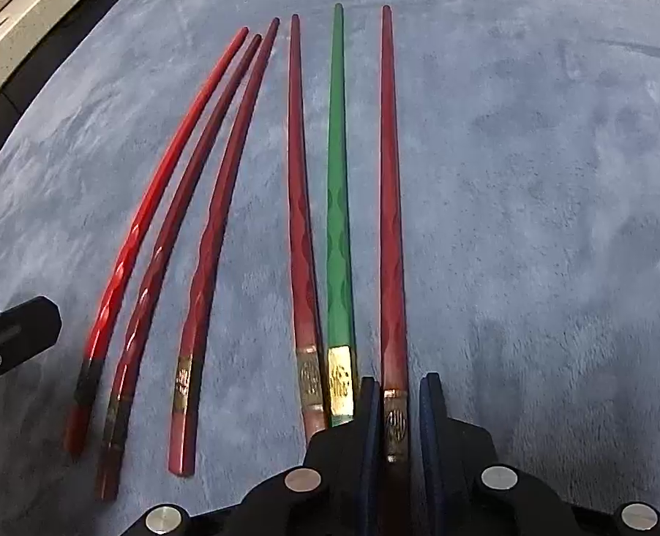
[INFO] the spot at pixel (132, 399) z-depth: 6.0 inches
[INFO] farther from lens, the spot at pixel (451, 129) or the spot at pixel (142, 137): the spot at pixel (142, 137)
[INFO] the spot at pixel (422, 412) depth (from camera): 4.1 inches
